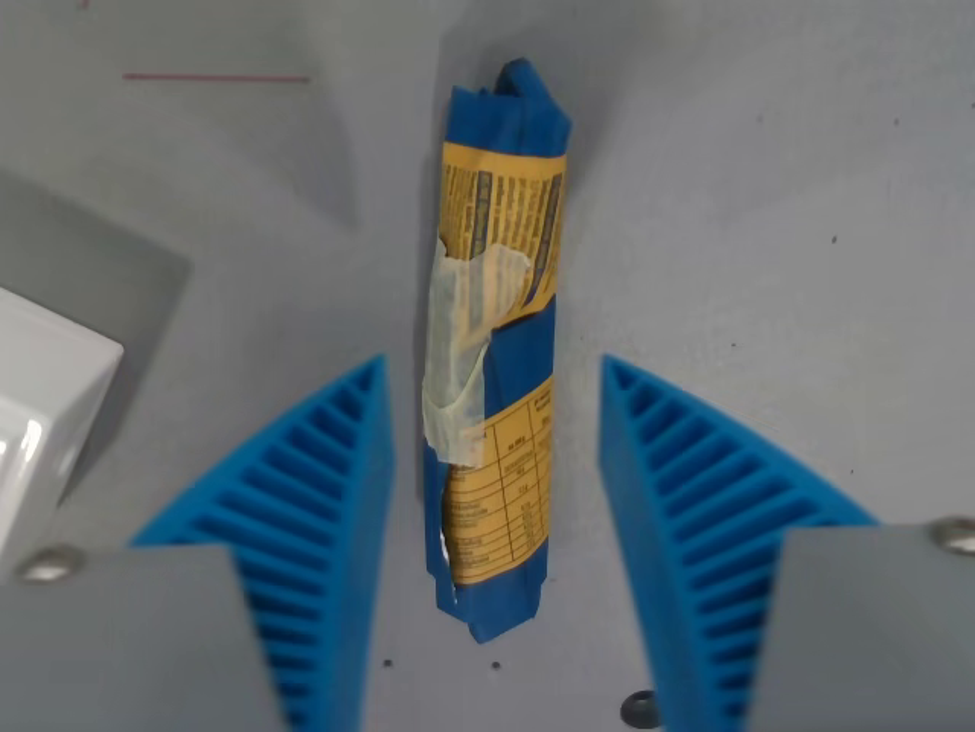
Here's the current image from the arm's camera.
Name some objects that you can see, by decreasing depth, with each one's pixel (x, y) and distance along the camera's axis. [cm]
white box: [57, 372], 23.5 cm
blue folded wrapper: [520, 116], 20.4 cm

